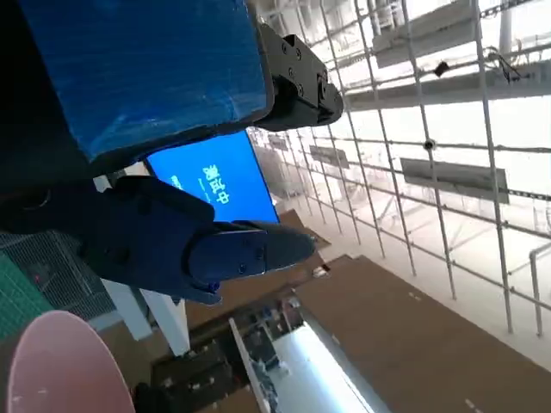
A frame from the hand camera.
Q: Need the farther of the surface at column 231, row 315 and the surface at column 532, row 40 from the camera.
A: The surface at column 231, row 315
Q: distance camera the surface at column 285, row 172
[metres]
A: 6.30 m
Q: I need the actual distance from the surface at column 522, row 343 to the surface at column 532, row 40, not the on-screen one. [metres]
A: 2.32 m
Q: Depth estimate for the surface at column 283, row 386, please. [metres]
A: 2.70 m
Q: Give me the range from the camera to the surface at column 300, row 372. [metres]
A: 2.82 m
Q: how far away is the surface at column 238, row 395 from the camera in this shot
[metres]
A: 2.48 m
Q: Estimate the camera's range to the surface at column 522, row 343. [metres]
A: 2.71 m
